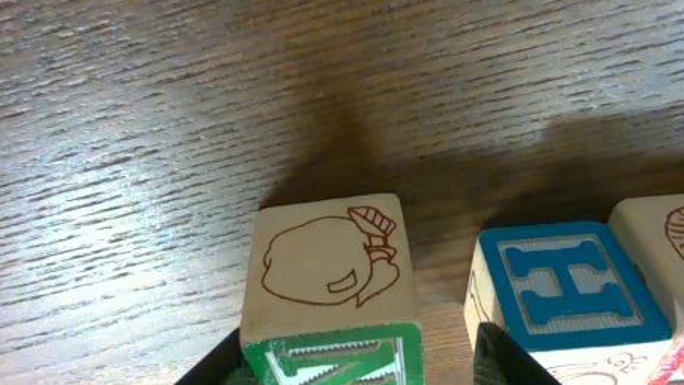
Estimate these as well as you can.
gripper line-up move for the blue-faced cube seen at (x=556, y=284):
3.8 cm right / 1.2 cm up
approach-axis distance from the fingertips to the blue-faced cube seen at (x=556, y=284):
0.6 cm
